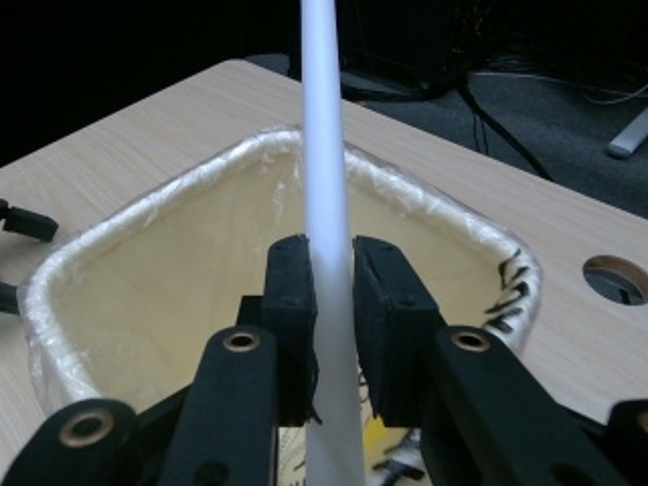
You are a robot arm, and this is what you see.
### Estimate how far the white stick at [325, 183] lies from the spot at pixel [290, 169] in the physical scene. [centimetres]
~11.5 centimetres.

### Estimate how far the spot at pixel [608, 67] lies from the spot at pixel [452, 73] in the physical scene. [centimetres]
~51.5 centimetres.

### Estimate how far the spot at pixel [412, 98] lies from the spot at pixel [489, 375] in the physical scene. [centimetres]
~175.6 centimetres.

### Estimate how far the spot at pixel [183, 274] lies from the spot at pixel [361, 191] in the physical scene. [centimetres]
~10.5 centimetres.

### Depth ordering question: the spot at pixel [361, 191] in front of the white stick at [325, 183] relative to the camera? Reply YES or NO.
NO.

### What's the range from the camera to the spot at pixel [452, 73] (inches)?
~65.9 inches.

